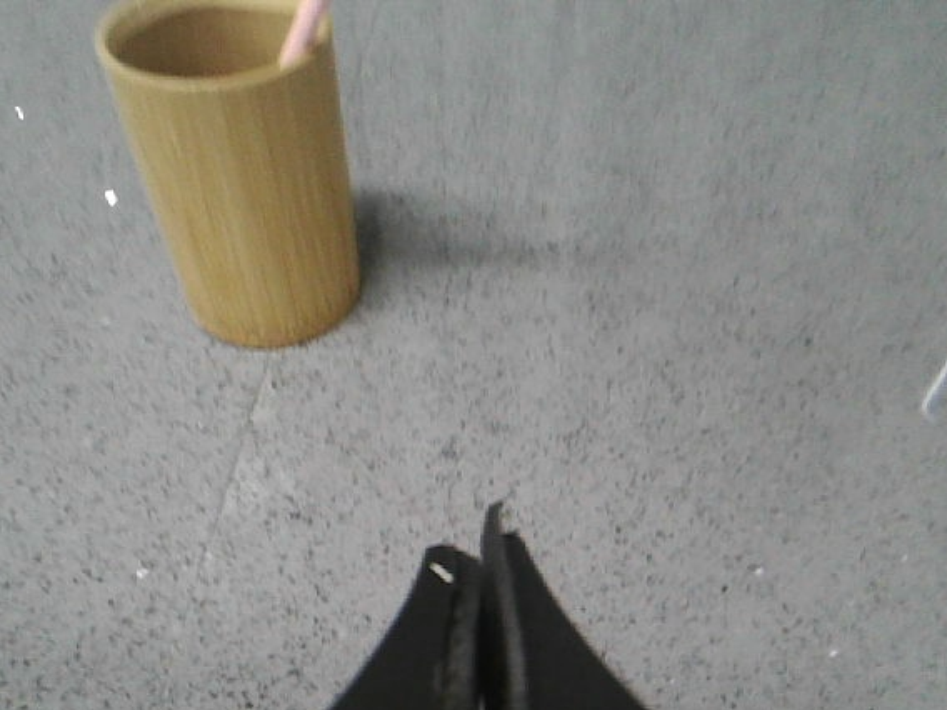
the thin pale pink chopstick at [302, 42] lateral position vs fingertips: 2.3 inches to the left
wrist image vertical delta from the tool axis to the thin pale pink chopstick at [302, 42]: 3.1 inches up
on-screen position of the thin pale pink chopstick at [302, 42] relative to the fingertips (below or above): above
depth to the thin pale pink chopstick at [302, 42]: 11.0 inches
